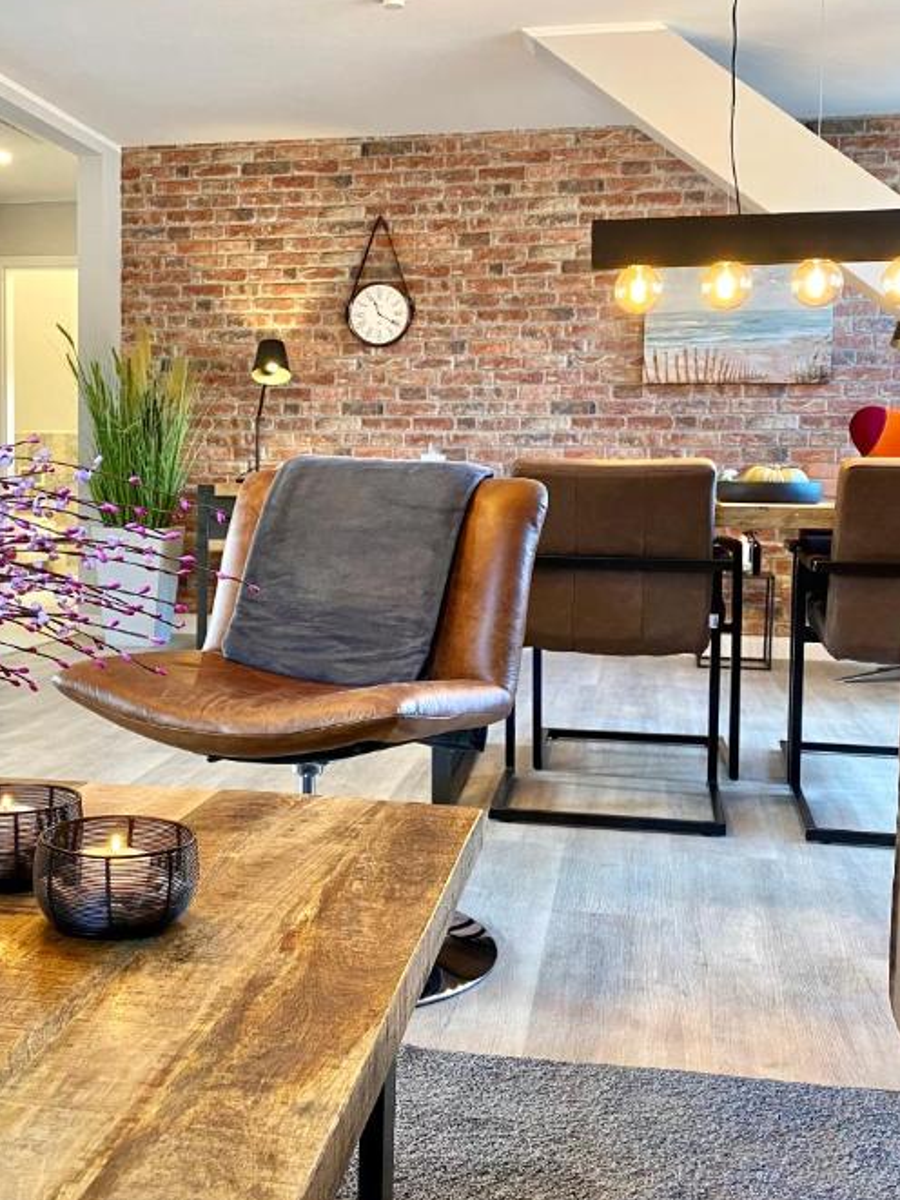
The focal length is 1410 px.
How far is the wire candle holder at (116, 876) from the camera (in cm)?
126.1
